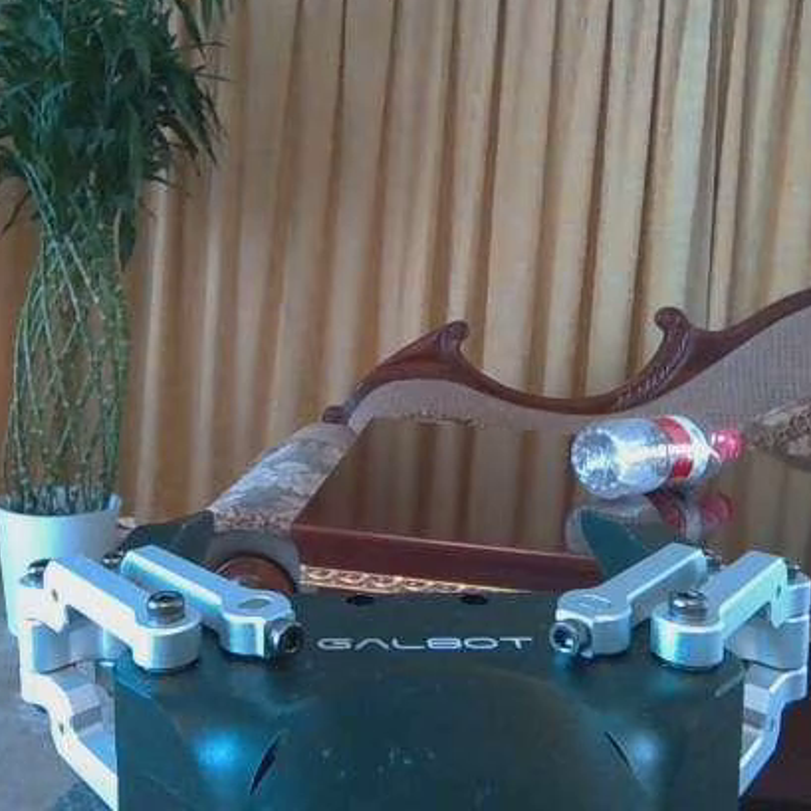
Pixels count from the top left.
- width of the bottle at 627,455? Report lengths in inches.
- 2.3 in, roughly.
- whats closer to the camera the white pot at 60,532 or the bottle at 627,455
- The bottle sits closer.
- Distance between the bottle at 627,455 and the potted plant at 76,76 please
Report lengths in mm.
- Close to 1710 mm.
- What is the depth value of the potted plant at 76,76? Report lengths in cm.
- Approximately 187.3 cm.
